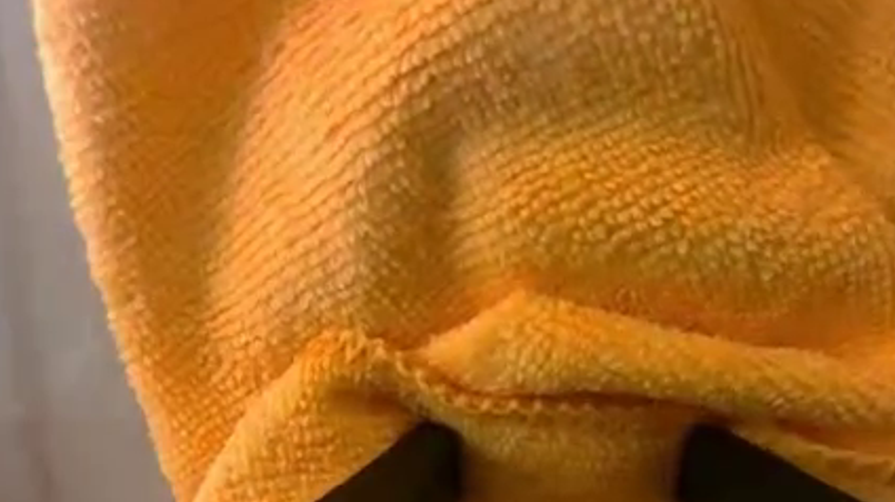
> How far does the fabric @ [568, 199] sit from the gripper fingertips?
4.4 cm.
